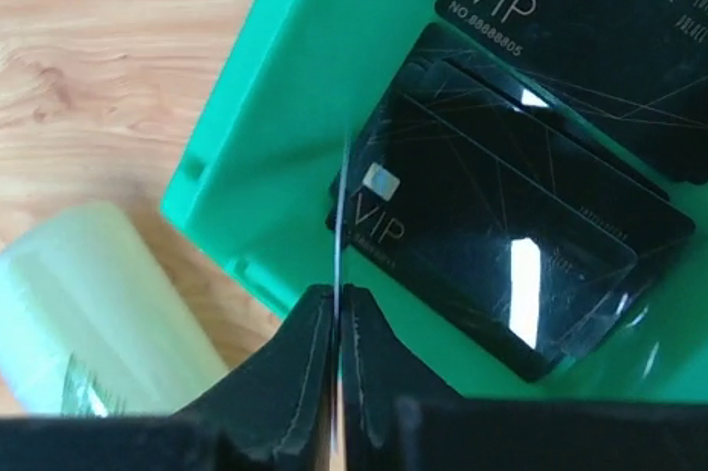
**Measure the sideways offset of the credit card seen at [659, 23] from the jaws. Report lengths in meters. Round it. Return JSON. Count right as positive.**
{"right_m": 0.09}

